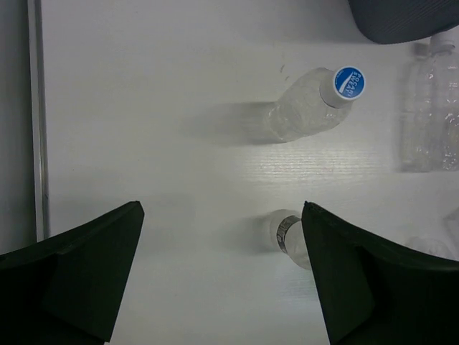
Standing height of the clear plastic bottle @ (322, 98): 21.0 cm
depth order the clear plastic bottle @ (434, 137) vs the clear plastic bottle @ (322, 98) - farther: the clear plastic bottle @ (434, 137)
